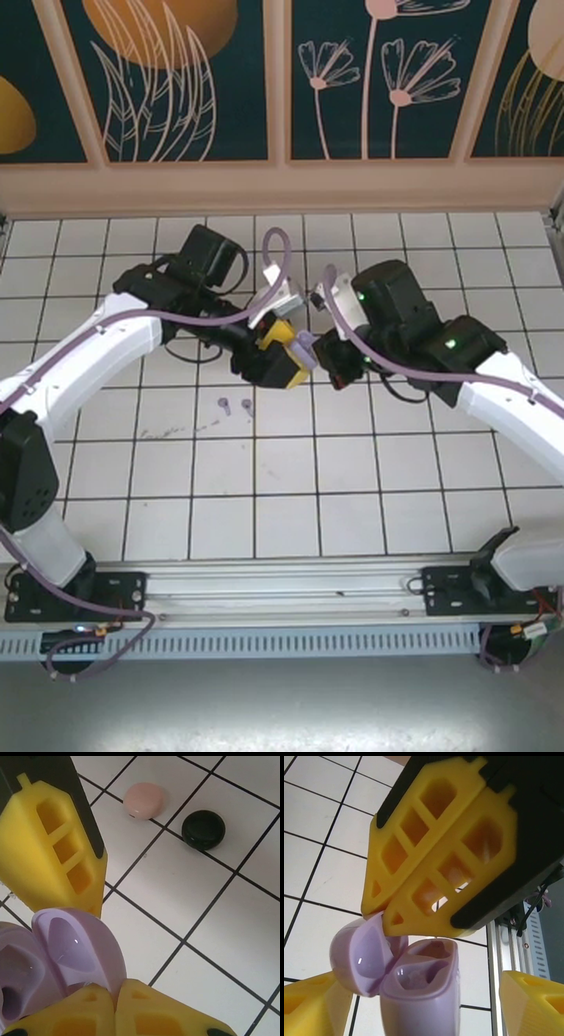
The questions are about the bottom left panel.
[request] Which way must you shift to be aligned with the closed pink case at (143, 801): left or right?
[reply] right
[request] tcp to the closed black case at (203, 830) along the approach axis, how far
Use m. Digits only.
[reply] 0.258
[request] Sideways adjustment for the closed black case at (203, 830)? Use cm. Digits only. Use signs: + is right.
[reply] +10.5
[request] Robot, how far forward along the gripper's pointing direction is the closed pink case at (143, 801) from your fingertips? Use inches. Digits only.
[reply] 11.8
